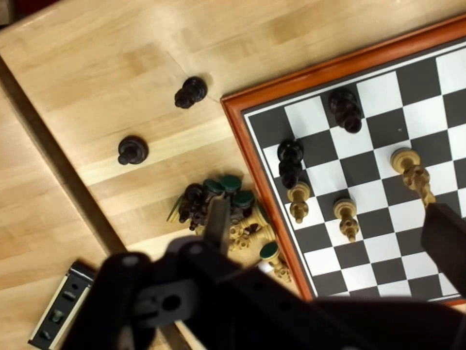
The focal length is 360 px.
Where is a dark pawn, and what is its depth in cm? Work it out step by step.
Pixel: (345, 111)
Edges: (334, 115), (358, 106)
Apparent size = √((358 − 334)² + (115 − 106)²) = 26 px
True size ≈ 2.3 cm
Depth = focal length × true size ÷ apparent size = 360 × 2.3 ÷ 26 = 31.8 cm
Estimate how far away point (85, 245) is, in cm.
52.9
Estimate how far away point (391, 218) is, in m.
0.439
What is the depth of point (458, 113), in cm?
37.6
